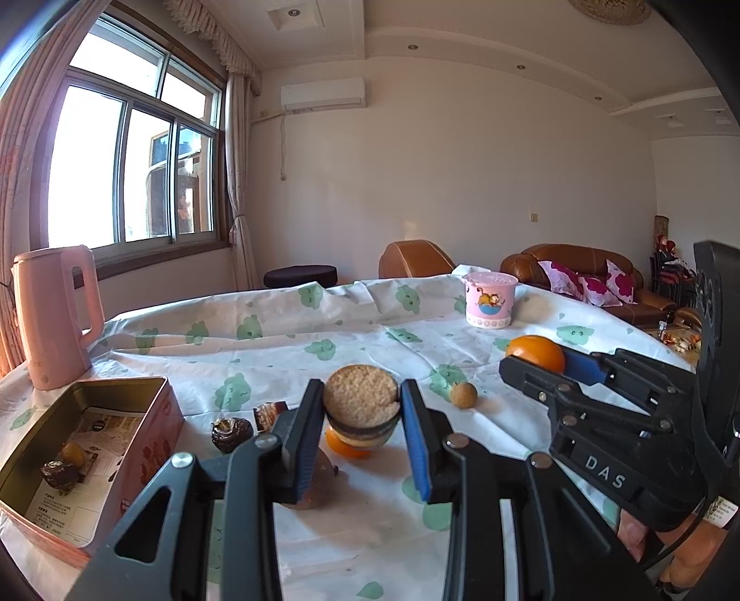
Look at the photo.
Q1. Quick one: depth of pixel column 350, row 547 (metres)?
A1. 0.124 metres.

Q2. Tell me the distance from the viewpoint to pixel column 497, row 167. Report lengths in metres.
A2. 2.239 metres.

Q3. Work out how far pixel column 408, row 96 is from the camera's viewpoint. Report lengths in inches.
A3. 81.2 inches.

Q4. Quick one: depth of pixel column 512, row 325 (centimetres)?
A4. 45.6 centimetres.

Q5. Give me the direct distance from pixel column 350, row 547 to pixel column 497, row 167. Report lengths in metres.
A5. 2.957 metres.

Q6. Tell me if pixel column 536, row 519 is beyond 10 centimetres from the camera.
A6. No.

